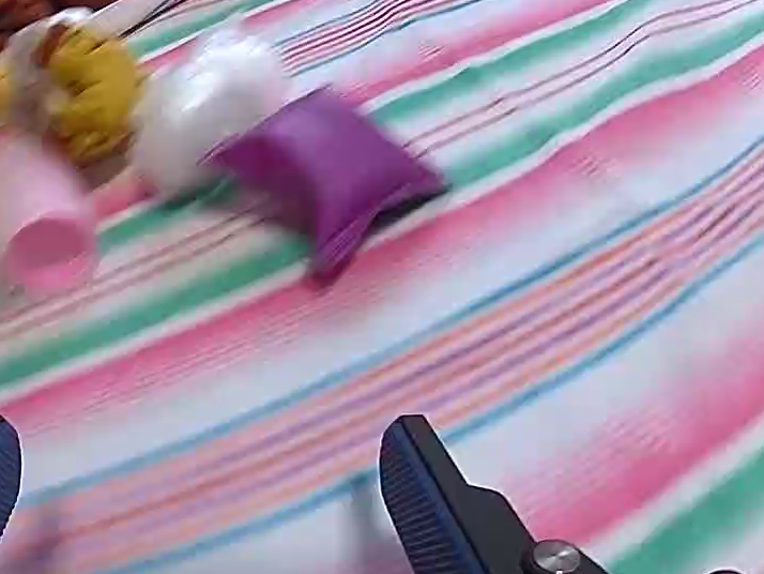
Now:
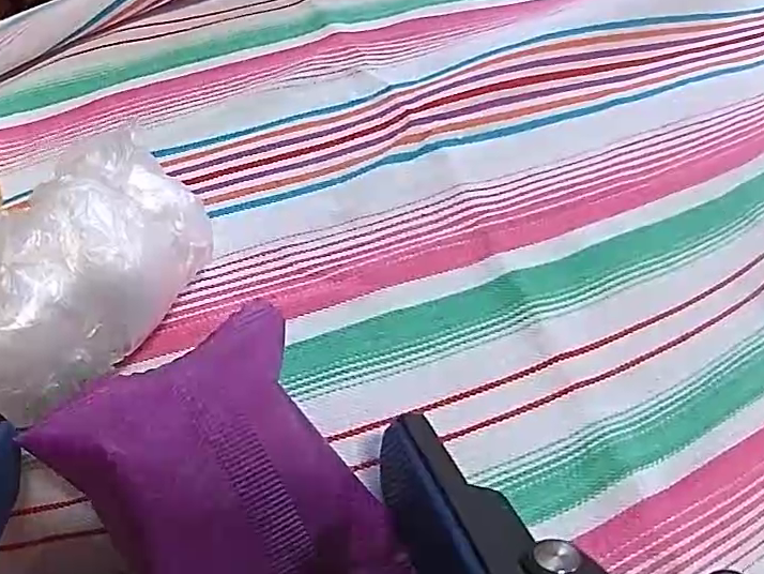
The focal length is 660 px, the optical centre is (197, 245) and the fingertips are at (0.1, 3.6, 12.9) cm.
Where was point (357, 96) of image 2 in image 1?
[361, 7]
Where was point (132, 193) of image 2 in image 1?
[246, 43]
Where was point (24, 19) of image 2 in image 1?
[120, 3]
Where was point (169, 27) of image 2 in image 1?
out of view
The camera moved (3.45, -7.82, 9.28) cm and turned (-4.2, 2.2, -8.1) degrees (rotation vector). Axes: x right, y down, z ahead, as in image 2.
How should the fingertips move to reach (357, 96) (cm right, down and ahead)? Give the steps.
Match in image 1: (361, 7)
Lens distortion: too large to triangulate
Estimated depth ≈ 19.7 cm
Right of the camera ≈ 5.0 cm
Down from the camera ≈ -4.6 cm
Offset = (right, down, depth) − fingertips = (5.0, -4.6, 19.7) − (0.1, 3.6, 12.9) = (4.9, -8.2, 6.8) cm
Between the fingers? no
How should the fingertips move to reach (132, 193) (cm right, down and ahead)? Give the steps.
Match in image 1: (246, 43)
Lens distortion: small
Without the rotation = (246, 43) rotated by (4.2, -2.2, 8.1) degrees = (254, -3)
Disparity in y = -3 − 193 = -196 px
Pixels from centre = -3 − 245 = -248 px
Depth = (focal length × move down − pixels from centre × move ahead) / disparity = (660 × (-7.82) − (-248) × 9.28) / (-196) = (-5161.2 − (-2301.44)) / (-196) = -2859.76 / (-196) = 14.6 cm
Right of the camera = (x − centre x) × depth / focal length = (132 − 197) × 14.6 / 660 = -1.4 cm
Down from the camera = (y − centre y) × depth / focal length = (193 − 245) × 14.6 / 660 = -1.2 cm
Offset = (right, down, depth) − fingertips = (-1.4, -1.2, 14.6) − (0.1, 3.6, 12.9) = (-1.5, -4.8, 1.7) cm
Between the fingers? no
